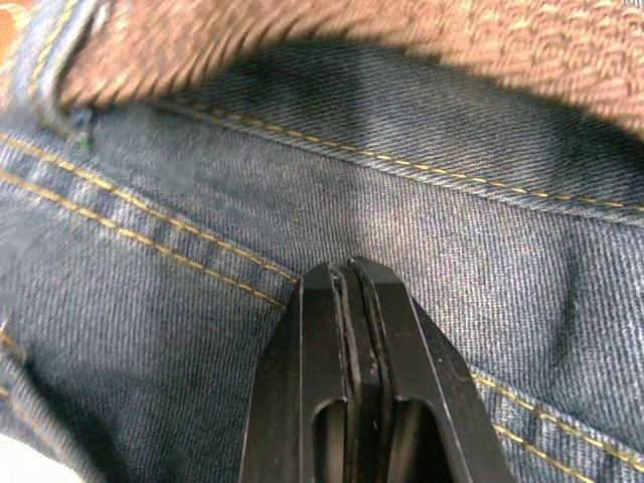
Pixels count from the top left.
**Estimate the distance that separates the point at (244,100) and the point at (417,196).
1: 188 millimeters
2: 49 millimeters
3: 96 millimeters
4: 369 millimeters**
2

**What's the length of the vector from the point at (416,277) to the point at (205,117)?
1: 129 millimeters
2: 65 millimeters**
2

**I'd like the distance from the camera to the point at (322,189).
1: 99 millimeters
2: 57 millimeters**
1

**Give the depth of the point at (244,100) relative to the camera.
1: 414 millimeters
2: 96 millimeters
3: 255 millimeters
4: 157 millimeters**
2

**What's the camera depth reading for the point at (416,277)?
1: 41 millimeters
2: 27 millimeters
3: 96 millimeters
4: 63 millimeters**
3

